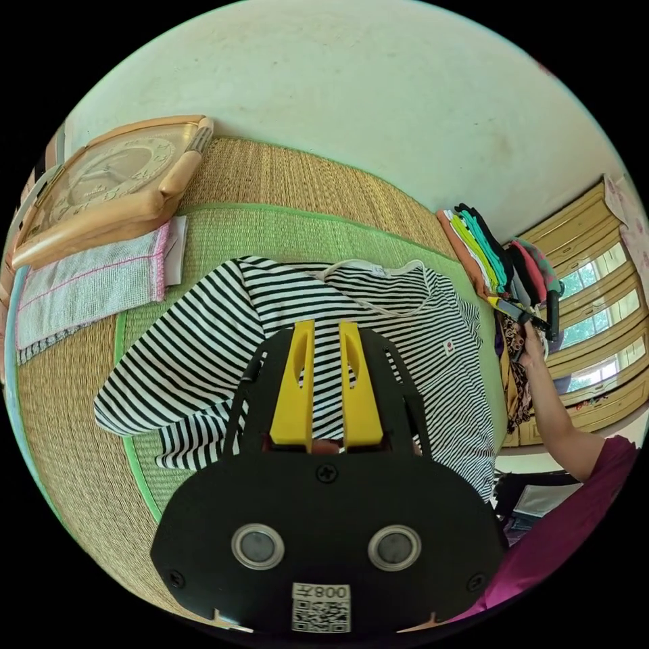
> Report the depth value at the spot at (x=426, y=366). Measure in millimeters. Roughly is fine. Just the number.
346
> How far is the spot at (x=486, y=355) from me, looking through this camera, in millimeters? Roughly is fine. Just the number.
548
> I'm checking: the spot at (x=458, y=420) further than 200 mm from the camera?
Yes
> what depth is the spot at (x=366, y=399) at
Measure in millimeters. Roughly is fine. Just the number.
75
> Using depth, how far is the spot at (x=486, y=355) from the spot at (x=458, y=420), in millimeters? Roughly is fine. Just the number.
359
